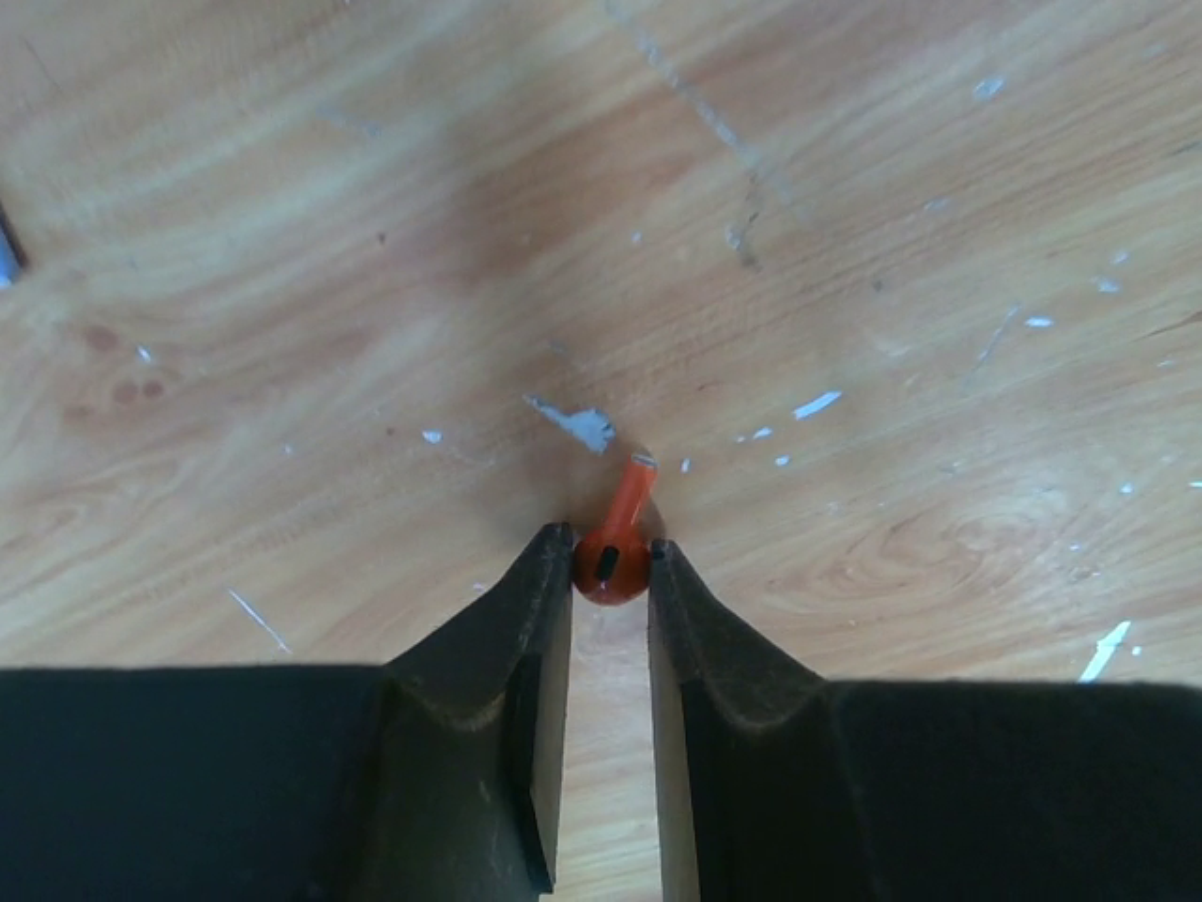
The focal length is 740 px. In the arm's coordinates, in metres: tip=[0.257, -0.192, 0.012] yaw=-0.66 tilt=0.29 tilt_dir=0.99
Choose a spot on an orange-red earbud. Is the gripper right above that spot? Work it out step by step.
Orange-red earbud: pixel (615, 557)
Spot straight below the gripper: (609, 548)
Offset right in the image ≈ 0.001 m
Offset up in the image ≈ 0.003 m
Image right, in the arm's axes = (cos(yaw), sin(yaw)) = (cos(-0.66), sin(-0.66)) = (0.790, -0.613)
Image up, in the arm's axes = (-sin(yaw), cos(yaw)) = (0.613, 0.790)
Move = offset right * image right + offset up * image up = 0.001 * (0.790, -0.613) + 0.003 * (0.613, 0.790) = (0.003, 0.002) m
Goal = tip + move = (0.257, -0.192) + (0.003, 0.002) = (0.260, -0.190) m
Length of the move = sqrt(0.003^2 + 0.002^2) = 0.004 m
Lined up (within 0.02 m)? 0.004 < 0.02, so yes
